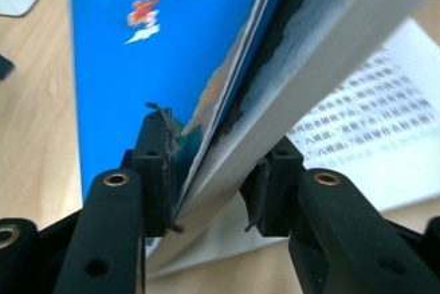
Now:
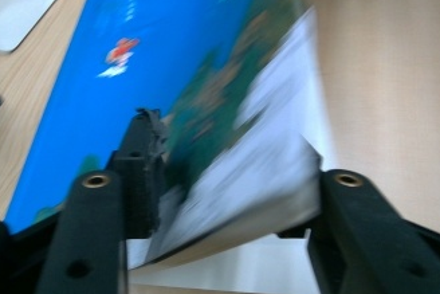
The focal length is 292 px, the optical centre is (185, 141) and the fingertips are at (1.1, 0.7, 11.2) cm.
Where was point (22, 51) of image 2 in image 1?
[34, 15]
